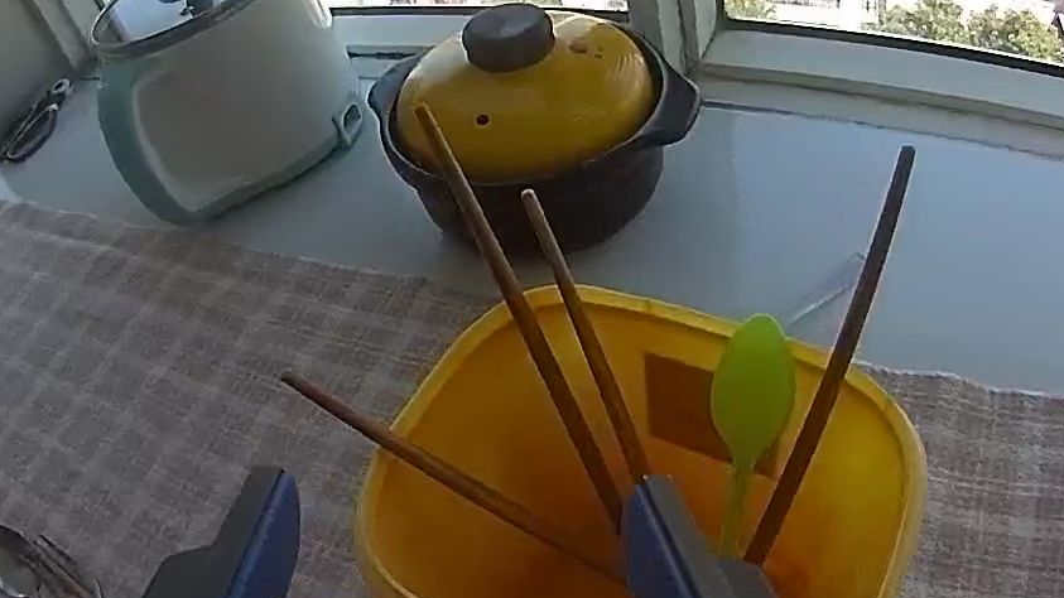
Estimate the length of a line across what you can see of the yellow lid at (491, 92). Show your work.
True size ≈ 14.5 cm
Endpoints: (399, 92), (654, 92)
Size in pixels = 654 − 399 = 255 px
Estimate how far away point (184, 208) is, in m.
0.516
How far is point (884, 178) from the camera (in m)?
0.417
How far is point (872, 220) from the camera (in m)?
0.399
